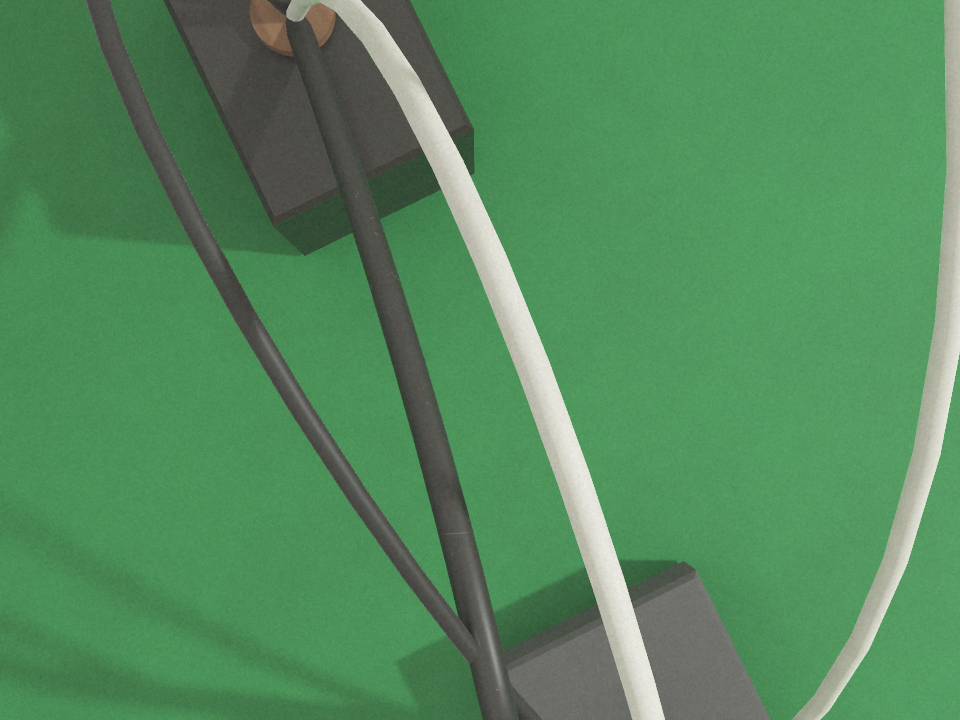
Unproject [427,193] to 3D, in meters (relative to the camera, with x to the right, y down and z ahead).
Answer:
(-0.020, -0.064, 0.426)

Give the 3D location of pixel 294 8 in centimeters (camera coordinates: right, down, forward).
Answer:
(-5.6, -10.6, 33.5)

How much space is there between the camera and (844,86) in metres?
0.436

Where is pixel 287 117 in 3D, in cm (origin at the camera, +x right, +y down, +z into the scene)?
(-6.3, -7.9, 36.3)

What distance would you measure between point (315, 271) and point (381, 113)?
0.089 m

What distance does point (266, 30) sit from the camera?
35.9 centimetres

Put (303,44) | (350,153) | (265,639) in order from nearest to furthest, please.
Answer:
(350,153) < (303,44) < (265,639)

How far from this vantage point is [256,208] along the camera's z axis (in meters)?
0.433

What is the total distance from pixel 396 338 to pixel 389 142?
3.66 inches

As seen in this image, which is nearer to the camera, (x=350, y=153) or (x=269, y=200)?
(x=350, y=153)

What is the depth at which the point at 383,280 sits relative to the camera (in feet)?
1.000

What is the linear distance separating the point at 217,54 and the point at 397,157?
6.8 centimetres

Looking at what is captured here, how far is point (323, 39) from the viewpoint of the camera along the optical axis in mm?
361

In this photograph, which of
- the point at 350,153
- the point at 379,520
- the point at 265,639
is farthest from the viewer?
the point at 265,639

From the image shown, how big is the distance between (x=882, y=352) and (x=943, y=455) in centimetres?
4.6

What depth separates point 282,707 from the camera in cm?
42.3

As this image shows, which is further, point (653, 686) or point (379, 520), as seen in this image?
point (379, 520)

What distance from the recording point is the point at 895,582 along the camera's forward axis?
0.226 meters

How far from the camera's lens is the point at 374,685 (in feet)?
1.389

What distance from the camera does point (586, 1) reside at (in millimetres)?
437

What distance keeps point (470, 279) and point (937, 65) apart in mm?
202

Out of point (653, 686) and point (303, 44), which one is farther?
point (303, 44)

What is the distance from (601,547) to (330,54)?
8.97 inches
